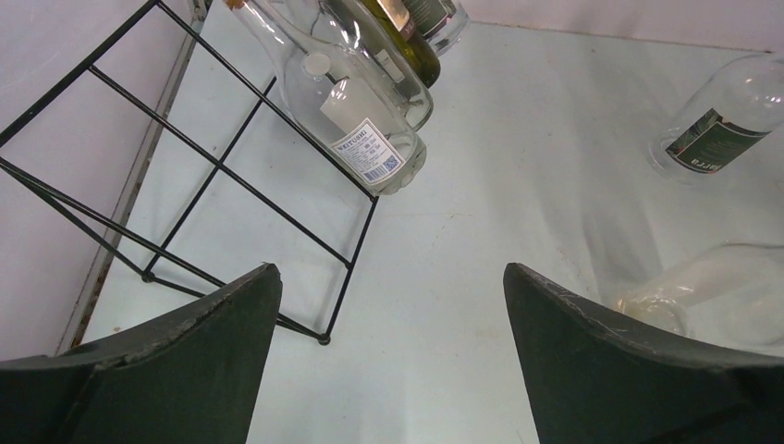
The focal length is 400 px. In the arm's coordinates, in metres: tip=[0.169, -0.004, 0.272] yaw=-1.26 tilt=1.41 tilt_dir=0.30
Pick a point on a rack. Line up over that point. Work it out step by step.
Rack: pixel (53, 196)
Where the gripper would land: (365, 380)
Gap right in the image ≈ -0.211 m
Gap up in the image ≈ 0.083 m
Image right, in the arm's axes = (cos(yaw), sin(yaw)) = (cos(-1.26), sin(-1.26)) = (0.306, -0.952)
Image up, in the arm's axes = (-sin(yaw), cos(yaw)) = (0.952, 0.306)
Move = gap right × image right + gap up × image up = -0.211 × (0.306, -0.952) + 0.083 × (0.952, 0.306) = (0.014, 0.226) m
Target = tip + move = (0.169, -0.004) + (0.014, 0.226) = (0.183, 0.222) m
Distance to move = √(0.014² + 0.226²) = 0.226 m
Lined up before moving (within 0.02 m)? 0.226 ≥ 0.02, so no
